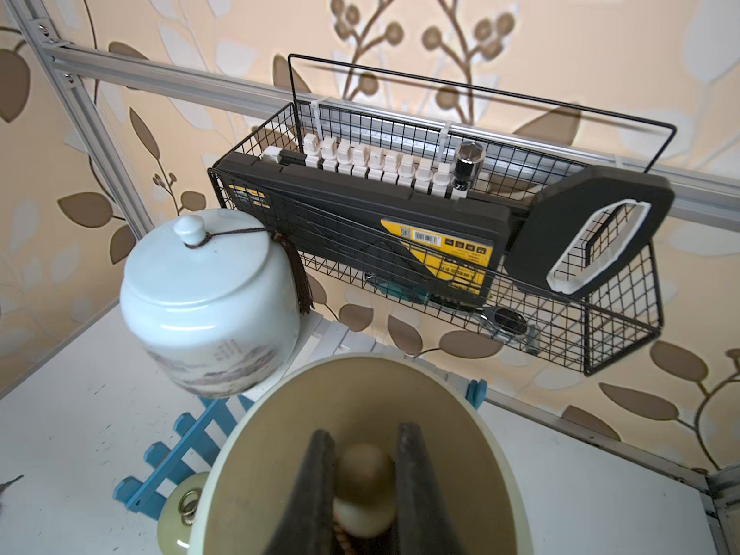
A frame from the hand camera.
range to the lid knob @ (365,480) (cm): 7.7
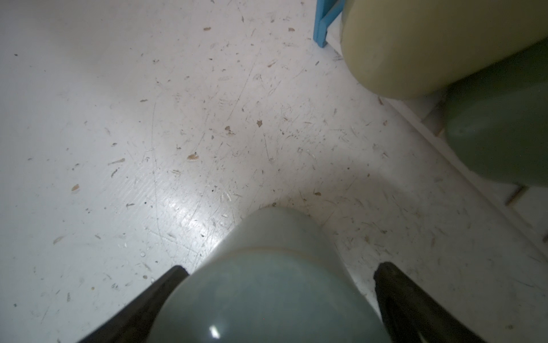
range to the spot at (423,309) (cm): 6.6
